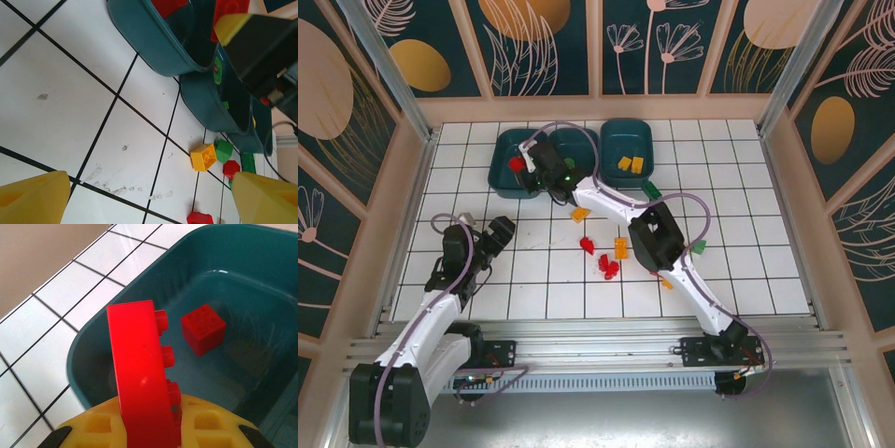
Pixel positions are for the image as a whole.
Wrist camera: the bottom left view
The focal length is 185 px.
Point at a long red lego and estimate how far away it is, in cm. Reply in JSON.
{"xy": [139, 373], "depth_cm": 7.0}
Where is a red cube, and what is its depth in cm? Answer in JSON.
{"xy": [203, 328], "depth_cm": 17.5}
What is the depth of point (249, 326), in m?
0.207
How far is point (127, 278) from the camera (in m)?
0.298
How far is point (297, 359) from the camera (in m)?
0.136
